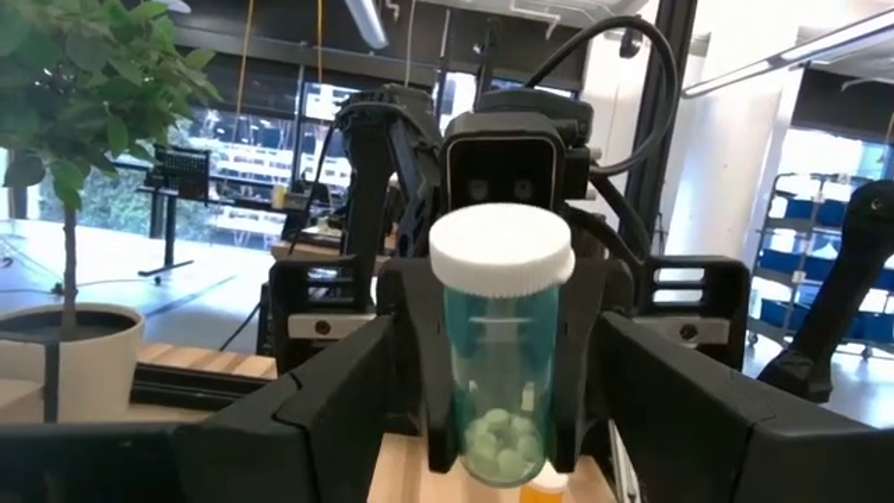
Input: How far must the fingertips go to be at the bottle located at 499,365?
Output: 2.2 cm
